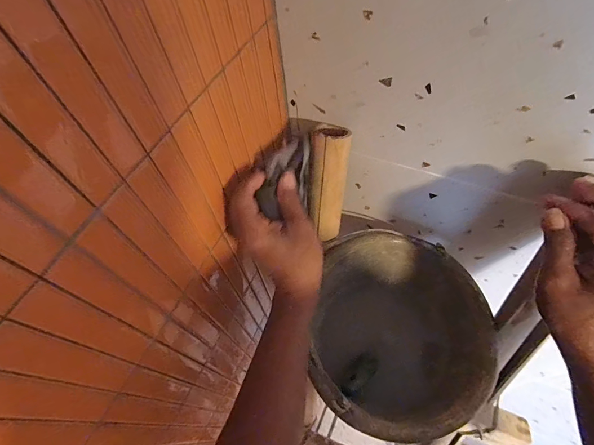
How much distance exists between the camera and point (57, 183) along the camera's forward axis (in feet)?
0.614

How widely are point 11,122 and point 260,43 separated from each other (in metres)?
0.223

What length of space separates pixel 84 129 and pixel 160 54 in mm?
70

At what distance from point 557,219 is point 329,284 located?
30.7 cm

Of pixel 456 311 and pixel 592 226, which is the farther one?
pixel 456 311

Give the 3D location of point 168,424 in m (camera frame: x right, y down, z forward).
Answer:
(-0.163, 0.259, 0.436)

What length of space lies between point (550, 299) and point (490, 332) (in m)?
0.169

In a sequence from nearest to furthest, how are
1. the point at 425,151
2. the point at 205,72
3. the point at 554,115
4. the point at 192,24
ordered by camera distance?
1. the point at 192,24
2. the point at 205,72
3. the point at 554,115
4. the point at 425,151

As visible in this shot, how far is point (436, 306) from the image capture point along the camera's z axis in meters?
0.481

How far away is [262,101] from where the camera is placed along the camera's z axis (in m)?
0.363

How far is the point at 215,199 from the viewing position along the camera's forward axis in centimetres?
34.3

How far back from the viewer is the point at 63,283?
210mm

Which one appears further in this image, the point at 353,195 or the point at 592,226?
the point at 353,195

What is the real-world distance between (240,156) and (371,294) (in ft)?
0.958

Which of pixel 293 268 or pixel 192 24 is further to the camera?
pixel 293 268

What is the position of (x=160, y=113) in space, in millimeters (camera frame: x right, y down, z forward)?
(-91, -73, 236)

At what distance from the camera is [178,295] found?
336 mm

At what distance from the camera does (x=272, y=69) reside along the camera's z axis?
35.9 centimetres

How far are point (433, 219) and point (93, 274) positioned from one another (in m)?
0.412

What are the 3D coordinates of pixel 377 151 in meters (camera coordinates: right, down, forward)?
(0.100, -0.086, 0.416)

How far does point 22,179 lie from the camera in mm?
170

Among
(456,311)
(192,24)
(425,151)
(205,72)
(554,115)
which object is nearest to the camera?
(192,24)

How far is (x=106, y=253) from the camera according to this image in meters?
0.235
